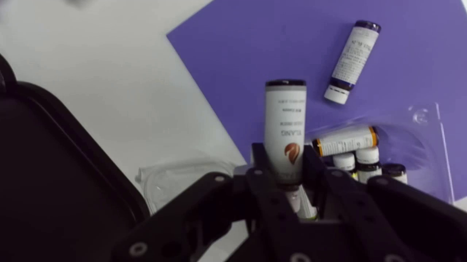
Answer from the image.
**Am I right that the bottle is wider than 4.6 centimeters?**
No

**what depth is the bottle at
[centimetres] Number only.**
14.5

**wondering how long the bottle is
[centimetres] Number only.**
5.8

